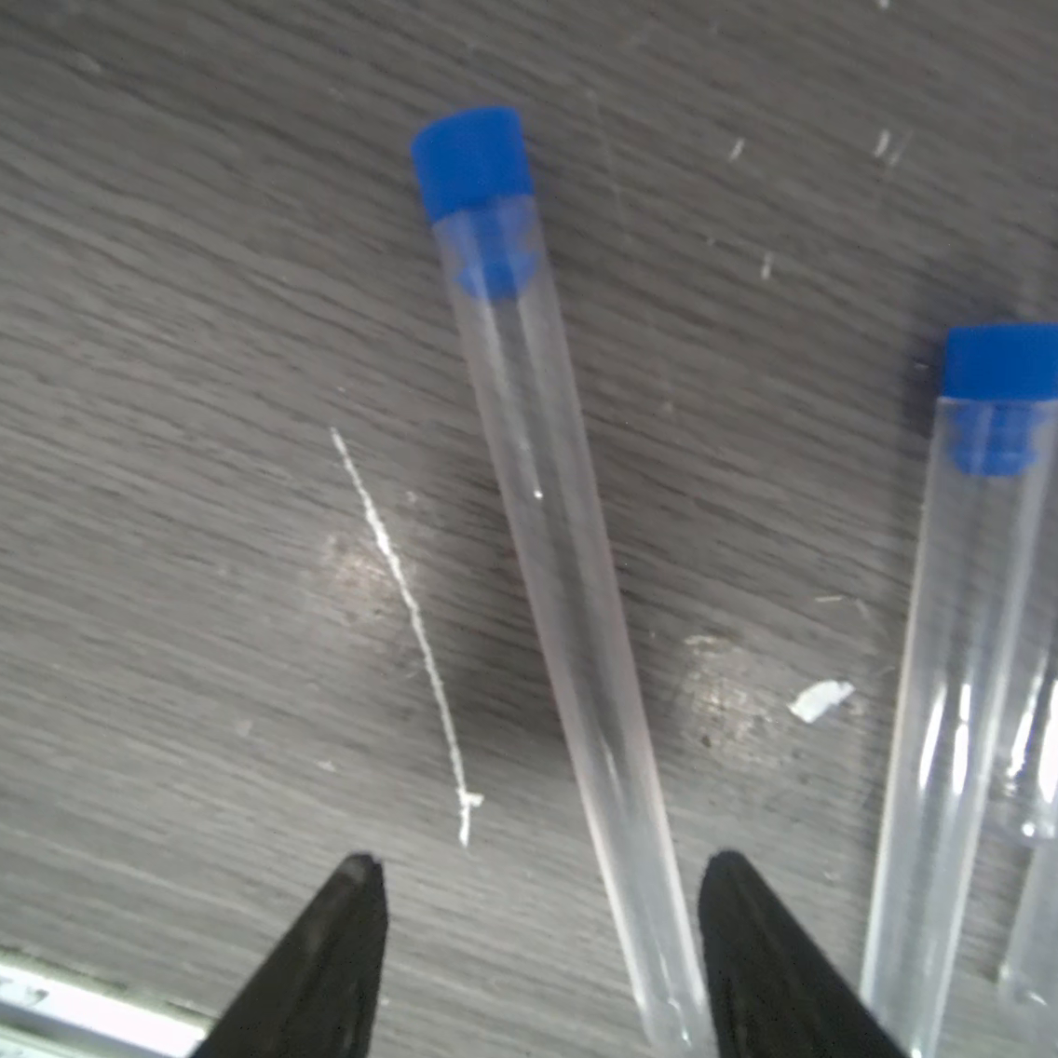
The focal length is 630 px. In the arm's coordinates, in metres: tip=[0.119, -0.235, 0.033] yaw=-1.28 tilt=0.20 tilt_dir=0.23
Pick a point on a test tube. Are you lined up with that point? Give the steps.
Test tube: at (468, 149)
Where the gripper would land: (522, 782)
Error right in the image ≈ -0.007 m
Error up in the image ≈ 0.099 m
Image right, in the arm's axes = (cos(yaw), sin(yaw)) = (cos(-1.28), sin(-1.28)) = (0.287, -0.958)
Image up, in the arm's axes = (-sin(yaw), cos(yaw)) = (0.958, 0.287)
Move = error right × image right + error up × image up = -0.007 × (0.287, -0.958) + 0.099 × (0.958, 0.287) = (0.093, 0.035) m
New position = tip + move = (0.119, -0.235) + (0.093, 0.035) = (0.212, -0.200) m
Distance to move = √(0.093² + 0.035²) = 0.099 m
Lined up (within 0.02 m)? 0.099 ≥ 0.02, so no
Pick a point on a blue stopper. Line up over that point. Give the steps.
Blue stopper: at (1009, 362)
Where the gripper would land: (522, 782)
Error right in the image ≈ 0.068 m
Error up in the image ≈ 0.075 m
Image right, in the arm's axes = (cos(yaw), sin(yaw)) = (cos(-1.28), sin(-1.28)) = (0.287, -0.958)
Image up, in the arm's axes = (-sin(yaw), cos(yaw)) = (0.958, 0.287)
Move = error right × image right + error up × image up = 0.068 × (0.287, -0.958) + 0.075 × (0.958, 0.287) = (0.091, -0.044) m
New position = tip + move = (0.119, -0.235) + (0.091, -0.044) = (0.210, -0.279) m
Distance to move = √(0.091² + (-0.044)²) = 0.101 m
Lined up before the move (within 0.02 m)? 0.101 ≥ 0.02, so no
